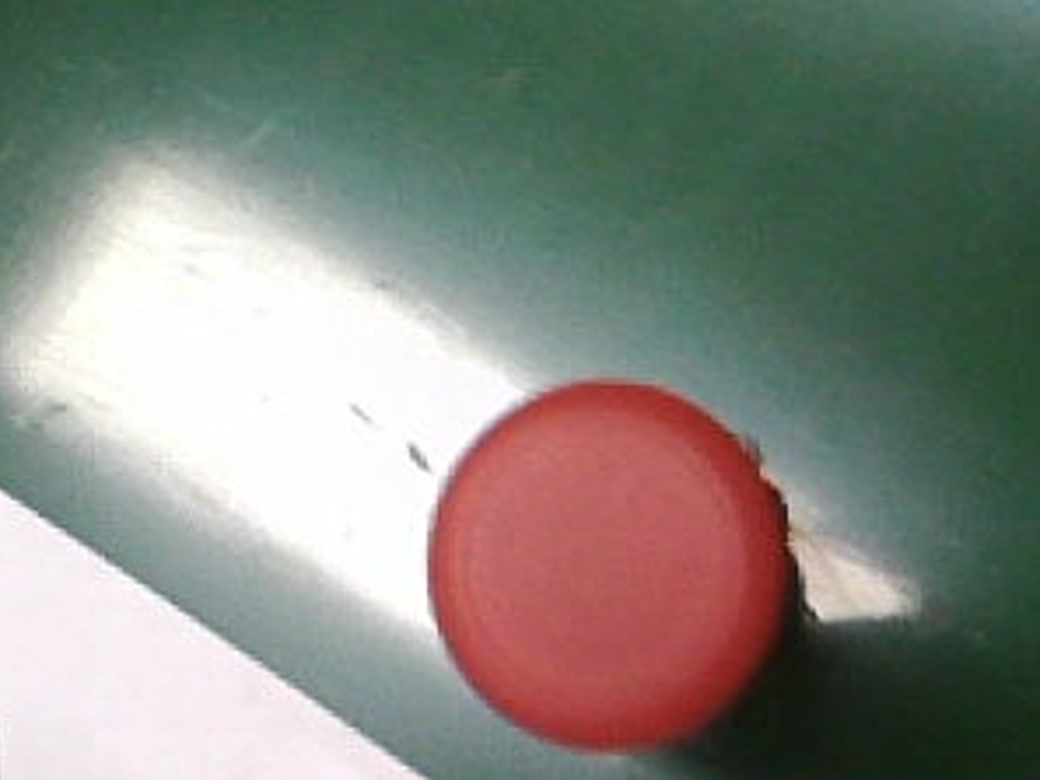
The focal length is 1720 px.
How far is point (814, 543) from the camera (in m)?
0.249
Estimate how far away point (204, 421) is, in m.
0.268
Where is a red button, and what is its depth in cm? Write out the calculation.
Pixel: (607, 564)
Edges: (611, 383), (611, 746)
Apparent span = 746 - 383 = 363 px
Physical span ≈ 3.4 cm
Depth = focal length · physical span / apparent span = 1720 · 3.4 / 363 = 16.1 cm
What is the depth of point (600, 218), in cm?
26.4
